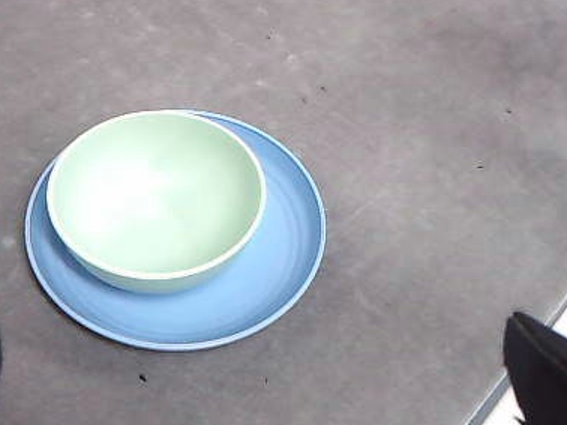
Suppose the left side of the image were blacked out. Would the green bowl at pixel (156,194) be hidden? yes
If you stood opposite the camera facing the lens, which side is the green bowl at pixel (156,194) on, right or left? right
